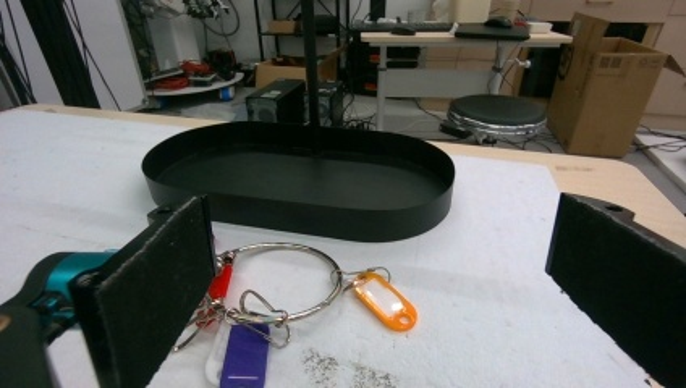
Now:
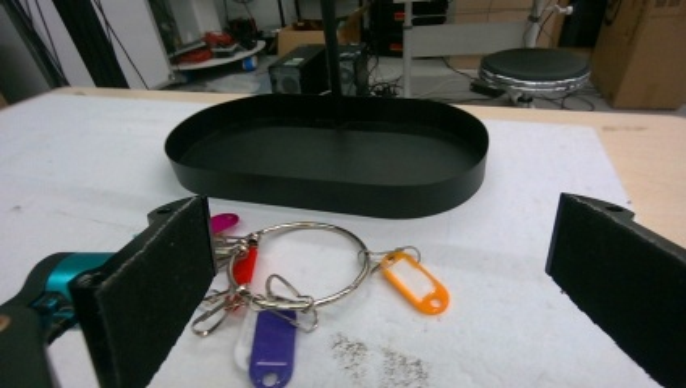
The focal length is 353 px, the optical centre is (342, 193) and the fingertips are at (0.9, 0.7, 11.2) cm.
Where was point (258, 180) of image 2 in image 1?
[235, 200]
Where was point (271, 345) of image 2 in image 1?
[243, 359]
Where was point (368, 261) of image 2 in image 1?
[340, 280]
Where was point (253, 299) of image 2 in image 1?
[227, 313]
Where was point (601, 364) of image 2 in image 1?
[553, 376]
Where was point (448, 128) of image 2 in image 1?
[418, 161]
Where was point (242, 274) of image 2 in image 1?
[217, 289]
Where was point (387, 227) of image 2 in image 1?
[359, 249]
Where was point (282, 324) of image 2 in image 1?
[255, 338]
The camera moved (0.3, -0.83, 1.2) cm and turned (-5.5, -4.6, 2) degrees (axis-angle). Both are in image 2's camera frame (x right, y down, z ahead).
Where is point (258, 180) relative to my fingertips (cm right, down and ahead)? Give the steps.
Match in image 1: (235, 200)
Lens distortion: small, but the shift is too small to rely on once the turn is undone
Depth by eye ≈ 27.4 cm
Right of the camera = (x − centre x) × depth ÷ focal length = (258 − 342) × 27.4 ÷ 353 = -6.5 cm
Down from the camera = (y − centre y) × depth ÷ focal length = (180 − 193) × 27.4 ÷ 353 = -1.0 cm
Offset = (right, down, depth) − fingertips = (-6.5, -1.0, 27.4) − (0.9, 0.7, 11.2) = (-7.4, -1.7, 16.2) cm
If I closed now, would that point be between the fingertips? no
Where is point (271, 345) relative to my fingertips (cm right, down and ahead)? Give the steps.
Match in image 1: (243, 359)
Lens distortion: small
Without the rotation = (243, 359) rotated by (5.5, 4.6, -2) degrees = (281, 319)
Disparity in y = 319 − 345 = -26 px
Pixels from centre = 319 − 193 = 126 px
Depth = (focal length × move down − pixels from centre × move ahead) ÷ disparity = (353 × (-0.83) − 126 × 1.2) ÷ (-26) = (-292.99 − 151.2) ÷ (-26) = -444.19 ÷ (-26) = 17.1 cm
Right of the camera = (x − centre x) × depth ÷ focal length = (271 − 342) × 17.1 ÷ 353 = -3.4 cm
Down from the camera = (y − centre y) × depth ÷ focal length = (345 − 193) × 17.1 ÷ 353 = 7.4 cm
Offset = (right, down, depth) − fingertips = (-3.4, 7.4, 17.1) − (0.9, 0.7, 11.2) = (-4.3, 6.7, 5.9) cm
If I closed now, would that point be between the fingertips? no
